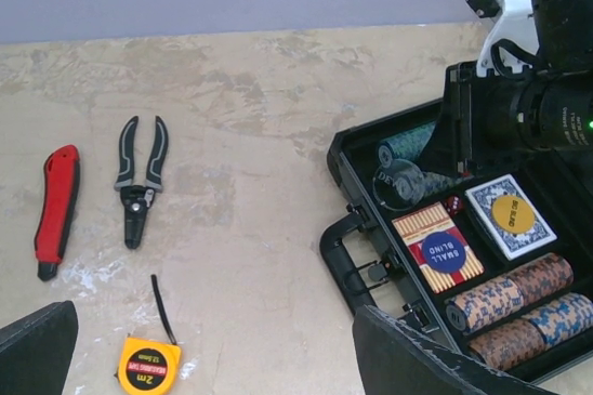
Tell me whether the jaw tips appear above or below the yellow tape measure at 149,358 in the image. above
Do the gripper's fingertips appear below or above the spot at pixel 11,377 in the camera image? above
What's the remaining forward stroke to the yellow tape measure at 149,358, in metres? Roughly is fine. 0.14 m
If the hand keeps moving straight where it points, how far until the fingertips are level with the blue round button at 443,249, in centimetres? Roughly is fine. 25 cm
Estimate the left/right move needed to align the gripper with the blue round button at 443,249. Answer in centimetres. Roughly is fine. right by 23 cm
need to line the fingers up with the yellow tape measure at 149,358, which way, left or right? left
